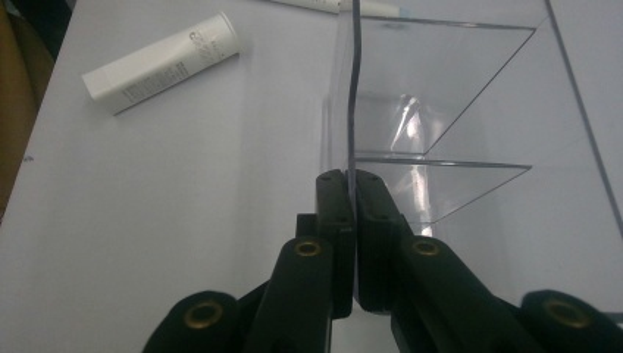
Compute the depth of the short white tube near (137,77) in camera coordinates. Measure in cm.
~18.1 centimetres
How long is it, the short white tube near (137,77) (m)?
~0.087 metres
